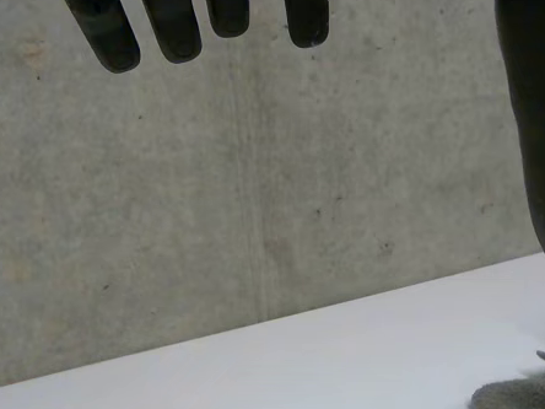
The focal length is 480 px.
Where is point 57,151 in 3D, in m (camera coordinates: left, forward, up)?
(0.265, 0.618, 0.066)

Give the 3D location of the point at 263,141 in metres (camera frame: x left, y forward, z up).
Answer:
(0.012, 0.693, 0.090)

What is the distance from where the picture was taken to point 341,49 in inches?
27.66

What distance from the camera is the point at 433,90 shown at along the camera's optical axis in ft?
2.483

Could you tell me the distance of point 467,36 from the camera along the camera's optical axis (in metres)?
0.757

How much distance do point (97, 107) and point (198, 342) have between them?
0.344 m

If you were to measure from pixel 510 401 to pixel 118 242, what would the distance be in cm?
49.6

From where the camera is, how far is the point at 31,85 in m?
0.599

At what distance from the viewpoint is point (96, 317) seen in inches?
26.26

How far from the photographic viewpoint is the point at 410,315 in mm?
699

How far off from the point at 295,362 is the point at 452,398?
0.651 ft

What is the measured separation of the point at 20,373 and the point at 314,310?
40.2 centimetres

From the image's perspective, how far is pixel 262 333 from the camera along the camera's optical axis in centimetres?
70.2

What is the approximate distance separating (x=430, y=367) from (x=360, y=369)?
0.081 meters

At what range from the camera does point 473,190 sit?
2.663ft

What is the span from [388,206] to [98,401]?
0.484 metres

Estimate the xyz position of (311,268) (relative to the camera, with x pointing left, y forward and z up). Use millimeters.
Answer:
(-61, 747, -98)

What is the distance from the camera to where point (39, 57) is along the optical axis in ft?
1.954
